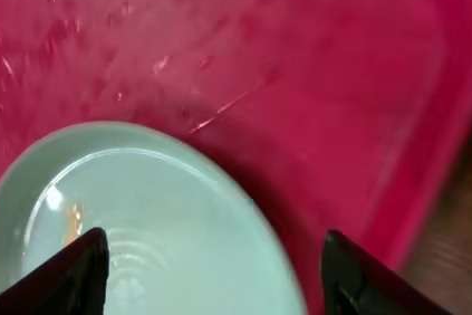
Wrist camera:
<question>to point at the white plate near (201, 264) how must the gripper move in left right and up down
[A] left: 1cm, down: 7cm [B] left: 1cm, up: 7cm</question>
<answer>[A] left: 1cm, down: 7cm</answer>
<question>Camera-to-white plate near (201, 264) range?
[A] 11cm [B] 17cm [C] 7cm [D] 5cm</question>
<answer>[B] 17cm</answer>
